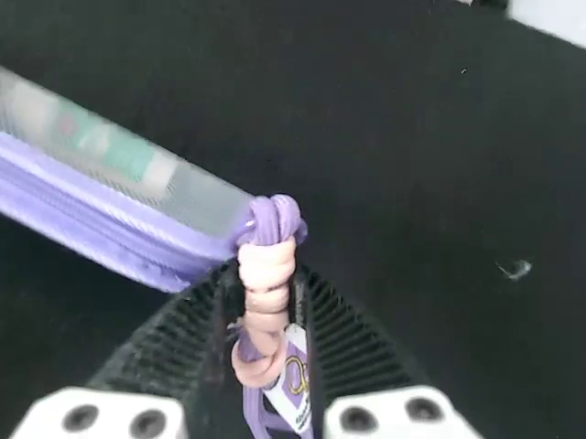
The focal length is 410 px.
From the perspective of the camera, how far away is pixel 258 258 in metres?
0.127

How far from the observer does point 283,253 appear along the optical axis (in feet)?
0.420

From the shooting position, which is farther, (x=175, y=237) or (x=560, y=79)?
(x=560, y=79)

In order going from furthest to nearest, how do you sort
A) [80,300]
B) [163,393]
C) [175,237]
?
[80,300] > [175,237] > [163,393]

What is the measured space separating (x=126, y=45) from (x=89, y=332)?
6.87 inches

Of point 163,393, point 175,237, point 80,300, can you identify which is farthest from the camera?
point 80,300

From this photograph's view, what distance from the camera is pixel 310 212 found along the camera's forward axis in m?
0.260

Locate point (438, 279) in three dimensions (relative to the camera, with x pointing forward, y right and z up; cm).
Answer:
(26.4, 9.6, -4.1)

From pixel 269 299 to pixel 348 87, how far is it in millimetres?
190

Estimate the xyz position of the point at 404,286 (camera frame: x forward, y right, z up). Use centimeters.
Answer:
(26.1, 7.3, -4.5)

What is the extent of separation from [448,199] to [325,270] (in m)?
0.094

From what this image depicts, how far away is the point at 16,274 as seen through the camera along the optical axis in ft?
0.765

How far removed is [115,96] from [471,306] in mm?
258

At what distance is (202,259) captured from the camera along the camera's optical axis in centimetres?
14.0

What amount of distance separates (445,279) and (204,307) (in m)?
0.197

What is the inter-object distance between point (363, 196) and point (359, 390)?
0.189 m

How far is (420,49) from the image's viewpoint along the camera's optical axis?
0.286 meters

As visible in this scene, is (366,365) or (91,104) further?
(91,104)

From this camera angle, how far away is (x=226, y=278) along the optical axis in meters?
0.124

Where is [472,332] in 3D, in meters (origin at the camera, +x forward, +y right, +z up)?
(0.262, 0.117, -0.074)

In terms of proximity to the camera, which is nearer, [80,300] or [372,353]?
[372,353]

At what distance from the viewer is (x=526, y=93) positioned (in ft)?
0.955

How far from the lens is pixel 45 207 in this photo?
143 mm
